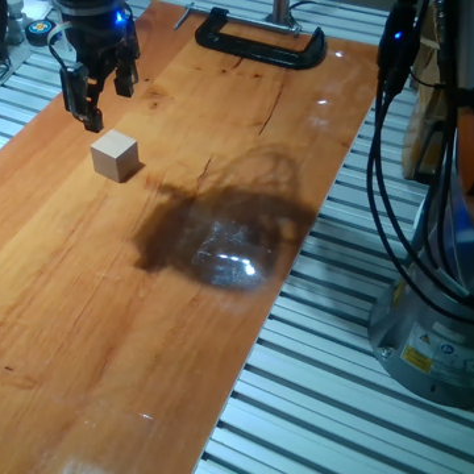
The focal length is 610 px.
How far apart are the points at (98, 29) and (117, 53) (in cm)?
6.8
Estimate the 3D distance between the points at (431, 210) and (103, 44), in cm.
44.0
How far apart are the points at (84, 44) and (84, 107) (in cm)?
7.7
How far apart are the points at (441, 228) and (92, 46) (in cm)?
46.3
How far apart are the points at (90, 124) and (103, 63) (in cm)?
8.2
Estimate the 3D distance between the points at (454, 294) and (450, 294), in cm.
0.4
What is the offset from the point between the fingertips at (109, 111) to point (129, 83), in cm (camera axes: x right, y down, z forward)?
2.7, -4.0, 0.6
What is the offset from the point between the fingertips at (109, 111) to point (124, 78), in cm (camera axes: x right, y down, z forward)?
2.0, -4.7, 0.4
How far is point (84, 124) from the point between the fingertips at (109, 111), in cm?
5.7
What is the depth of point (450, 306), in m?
0.673
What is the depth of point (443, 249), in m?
0.682
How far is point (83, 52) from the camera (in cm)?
74.1
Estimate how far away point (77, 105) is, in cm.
76.9
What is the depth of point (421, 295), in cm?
70.2
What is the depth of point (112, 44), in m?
0.739
